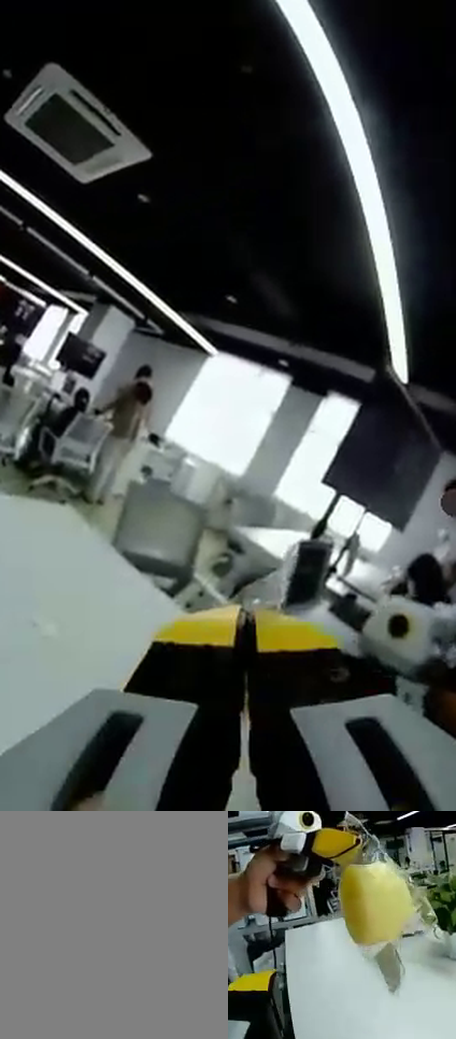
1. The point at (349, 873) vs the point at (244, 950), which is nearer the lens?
The point at (349, 873)
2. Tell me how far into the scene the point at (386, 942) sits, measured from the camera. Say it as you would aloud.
Nineteen centimetres
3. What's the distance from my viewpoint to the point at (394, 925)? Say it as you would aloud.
Eighteen centimetres
